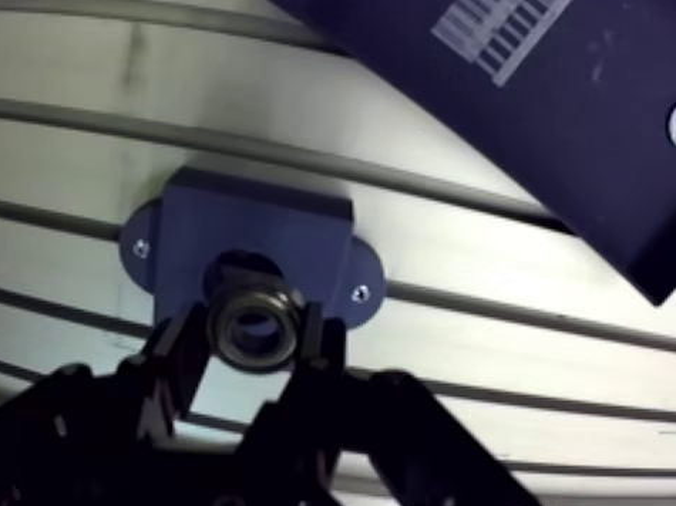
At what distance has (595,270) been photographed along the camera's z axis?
0.794 ft

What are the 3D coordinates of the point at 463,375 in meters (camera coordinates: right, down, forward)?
(0.063, 0.062, 0.266)

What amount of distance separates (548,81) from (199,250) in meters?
0.15

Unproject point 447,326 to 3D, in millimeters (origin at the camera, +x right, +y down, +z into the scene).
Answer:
(52, 35, 254)

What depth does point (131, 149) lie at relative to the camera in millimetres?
219

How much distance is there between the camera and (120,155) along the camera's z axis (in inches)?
8.67

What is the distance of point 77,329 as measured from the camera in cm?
25.5

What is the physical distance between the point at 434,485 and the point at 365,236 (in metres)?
0.15

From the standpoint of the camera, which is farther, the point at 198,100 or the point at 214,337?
the point at 198,100

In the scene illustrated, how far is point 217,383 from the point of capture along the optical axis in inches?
10.55

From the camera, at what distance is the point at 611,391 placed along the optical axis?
0.27 m

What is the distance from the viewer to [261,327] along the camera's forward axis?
0.18 meters

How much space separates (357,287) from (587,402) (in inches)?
6.27

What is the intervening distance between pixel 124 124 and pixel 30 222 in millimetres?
70

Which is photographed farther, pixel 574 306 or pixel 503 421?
pixel 503 421

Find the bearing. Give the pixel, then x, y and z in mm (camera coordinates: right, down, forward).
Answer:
[252, 323], at (-29, 23, 180)

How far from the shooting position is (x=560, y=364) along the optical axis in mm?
264

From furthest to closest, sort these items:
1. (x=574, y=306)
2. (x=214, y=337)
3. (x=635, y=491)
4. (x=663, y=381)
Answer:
(x=635, y=491) → (x=663, y=381) → (x=574, y=306) → (x=214, y=337)
